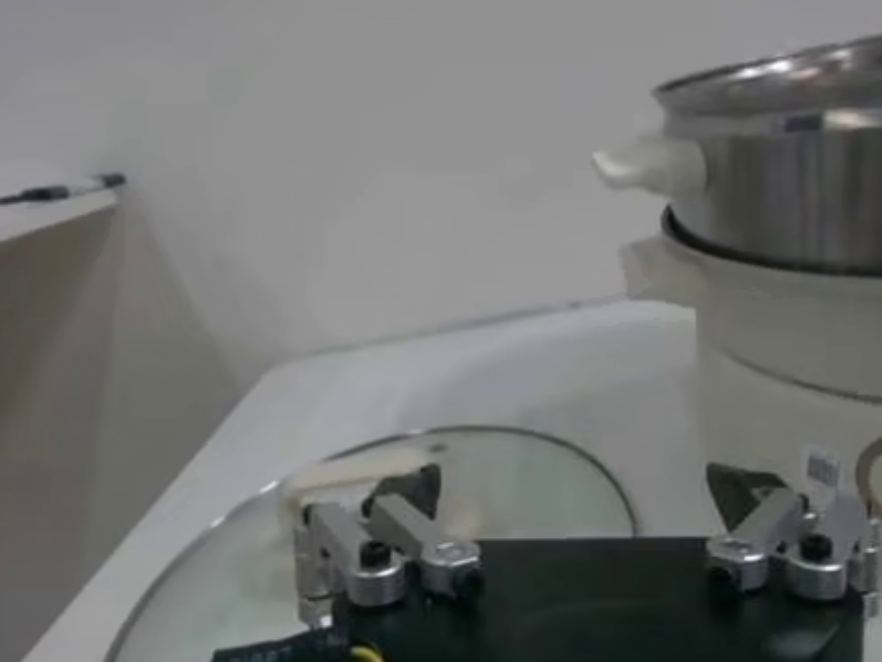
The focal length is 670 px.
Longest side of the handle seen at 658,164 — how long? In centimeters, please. 5.4 centimeters.
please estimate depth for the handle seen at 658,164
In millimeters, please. It's 310 millimeters away.
